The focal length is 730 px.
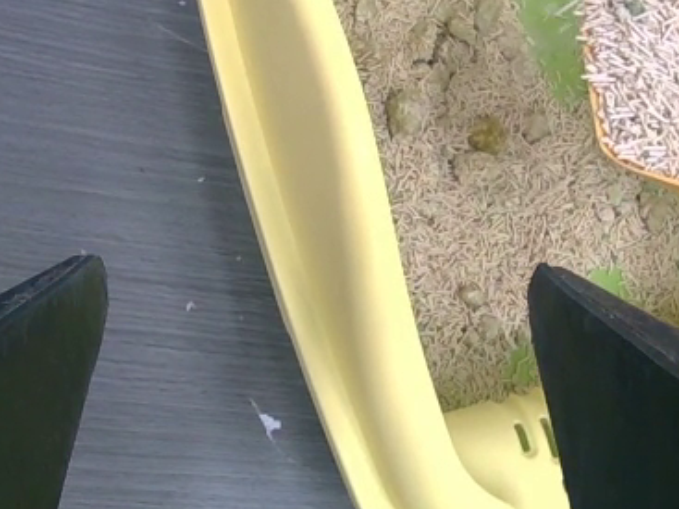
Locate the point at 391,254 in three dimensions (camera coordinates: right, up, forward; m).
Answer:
(0.018, 0.000, 0.257)

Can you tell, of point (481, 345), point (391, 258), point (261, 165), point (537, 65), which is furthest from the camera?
point (537, 65)

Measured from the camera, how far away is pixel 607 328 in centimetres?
10.9

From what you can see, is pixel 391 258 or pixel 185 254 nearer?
pixel 391 258

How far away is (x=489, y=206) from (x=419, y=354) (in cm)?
15.2

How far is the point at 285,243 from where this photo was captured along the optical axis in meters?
0.292

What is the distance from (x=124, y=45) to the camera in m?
0.375

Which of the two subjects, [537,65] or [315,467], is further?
[537,65]

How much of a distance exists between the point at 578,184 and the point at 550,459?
0.175m

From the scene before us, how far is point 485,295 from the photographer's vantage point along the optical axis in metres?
0.386

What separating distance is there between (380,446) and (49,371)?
0.583ft

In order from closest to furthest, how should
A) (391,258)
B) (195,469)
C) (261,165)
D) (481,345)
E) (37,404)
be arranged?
(37,404) < (391,258) < (261,165) < (195,469) < (481,345)

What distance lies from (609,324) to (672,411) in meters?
0.020

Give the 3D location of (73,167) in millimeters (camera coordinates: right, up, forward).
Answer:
(-134, 44, 357)

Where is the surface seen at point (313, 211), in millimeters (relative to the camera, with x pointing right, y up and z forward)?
(-10, 16, 273)

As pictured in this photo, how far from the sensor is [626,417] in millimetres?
104

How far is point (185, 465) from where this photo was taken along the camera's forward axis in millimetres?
347

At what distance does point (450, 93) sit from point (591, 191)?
3.96 inches

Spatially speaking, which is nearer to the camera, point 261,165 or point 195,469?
point 261,165

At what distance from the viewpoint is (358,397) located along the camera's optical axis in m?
0.279

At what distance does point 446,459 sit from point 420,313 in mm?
114

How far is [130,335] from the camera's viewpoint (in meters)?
0.351

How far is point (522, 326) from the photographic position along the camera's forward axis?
39.0 centimetres
